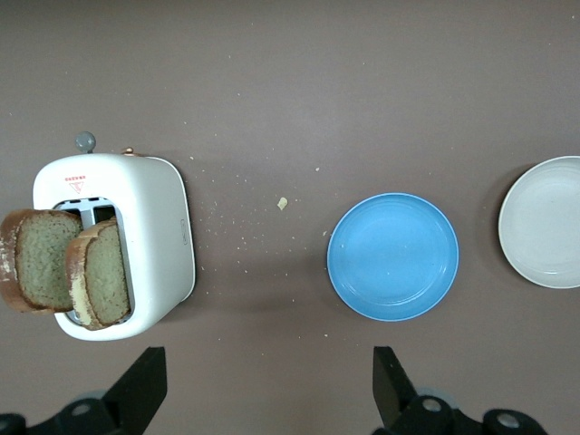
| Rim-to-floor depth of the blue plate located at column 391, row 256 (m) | 0.016 |
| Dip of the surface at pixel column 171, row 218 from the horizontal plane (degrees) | 90 |
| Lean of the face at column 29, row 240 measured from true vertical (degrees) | 2 |
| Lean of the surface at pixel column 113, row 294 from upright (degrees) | 1 |
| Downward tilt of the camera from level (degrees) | 84 |
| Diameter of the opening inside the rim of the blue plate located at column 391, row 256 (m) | 0.189 |
